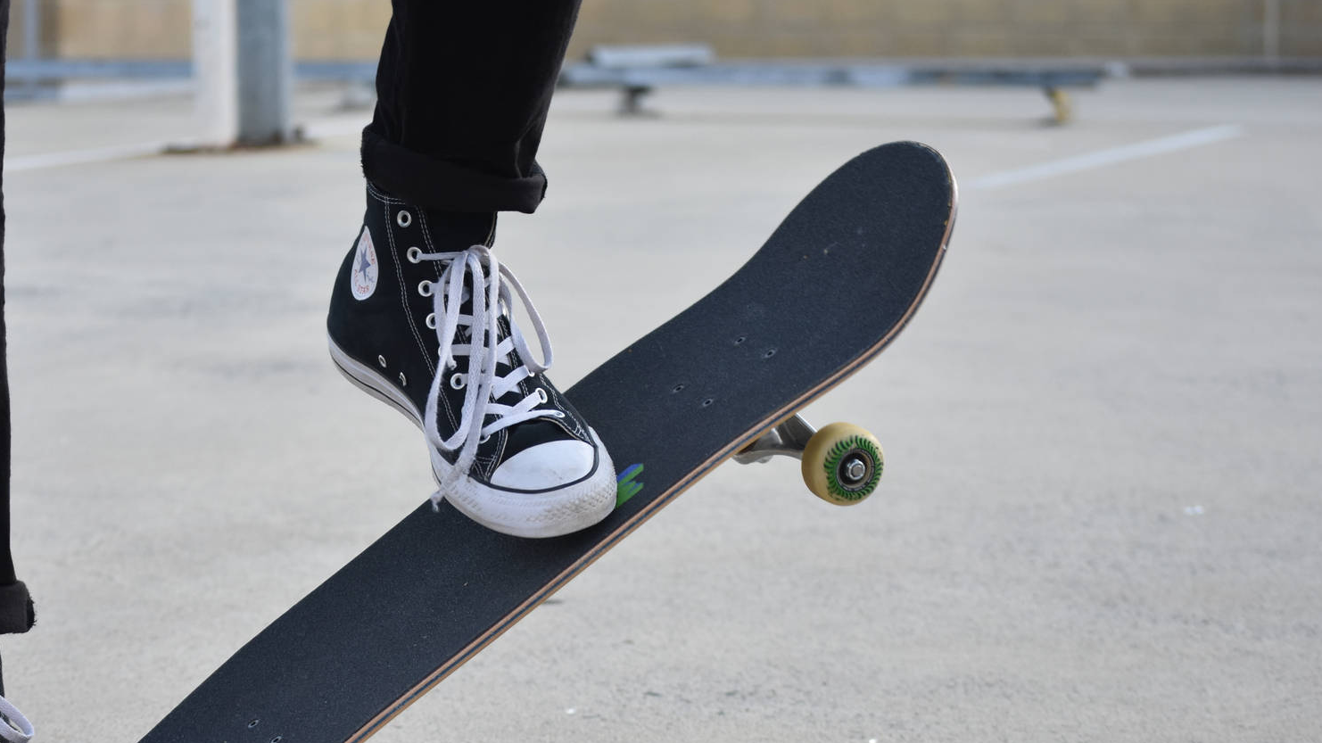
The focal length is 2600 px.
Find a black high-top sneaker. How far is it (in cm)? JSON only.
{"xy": [467, 370], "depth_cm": 172.3}
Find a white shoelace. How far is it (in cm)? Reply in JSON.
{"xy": [483, 357], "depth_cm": 170.6}
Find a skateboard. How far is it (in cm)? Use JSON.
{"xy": [488, 574], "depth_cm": 173.3}
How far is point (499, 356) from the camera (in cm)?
171.4
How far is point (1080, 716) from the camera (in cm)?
197.5
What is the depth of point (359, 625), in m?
1.75
